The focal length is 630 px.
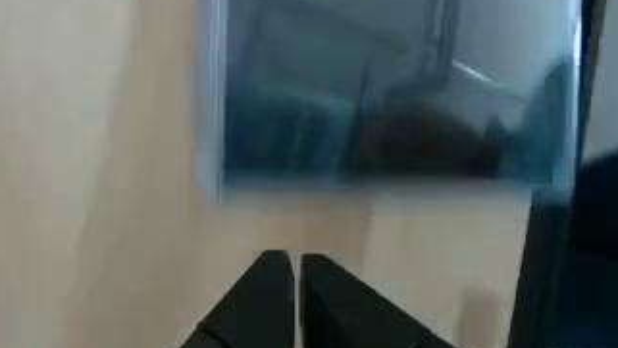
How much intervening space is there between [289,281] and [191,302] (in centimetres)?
6.8

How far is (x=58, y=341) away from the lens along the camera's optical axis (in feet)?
0.44

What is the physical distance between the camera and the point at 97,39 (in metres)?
0.14

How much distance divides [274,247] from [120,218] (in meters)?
0.04

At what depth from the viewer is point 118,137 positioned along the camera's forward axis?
141 millimetres

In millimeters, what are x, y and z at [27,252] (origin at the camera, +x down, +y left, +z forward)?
(17, 61, 131)

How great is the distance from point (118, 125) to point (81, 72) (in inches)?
0.58

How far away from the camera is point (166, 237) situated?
148 millimetres

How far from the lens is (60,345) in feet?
0.44

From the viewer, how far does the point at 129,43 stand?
0.14 meters

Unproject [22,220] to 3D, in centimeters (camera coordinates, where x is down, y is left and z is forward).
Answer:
(1.0, 6.2, 13.0)

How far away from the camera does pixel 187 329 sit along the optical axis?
152 mm

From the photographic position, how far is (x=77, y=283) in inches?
5.38

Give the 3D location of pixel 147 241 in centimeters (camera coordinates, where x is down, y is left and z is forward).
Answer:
(1.6, 3.9, 14.6)

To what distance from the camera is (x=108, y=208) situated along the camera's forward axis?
0.460 feet
